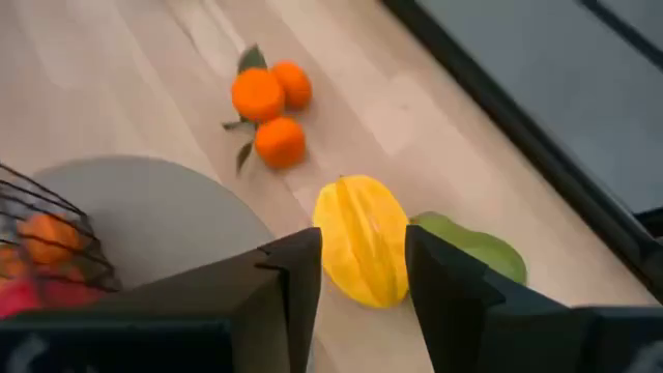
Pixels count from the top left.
### Is the gap between the camera and pixel (191, 66) smaller than 60 cm? Answer yes or no.
yes

### whether pixel (503, 86) is farther from the viewer than pixel (622, 228)
Answer yes or no.
yes

### I need to know if pixel (186, 110) is closer than 10 cm to the camera. Answer yes or no.
no

### Say how much deeper pixel (143, 281) sits than pixel (444, 238). [cm]
5.7

### Compute the depth of pixel (587, 147) in camera coordinates. [cm]
30.0

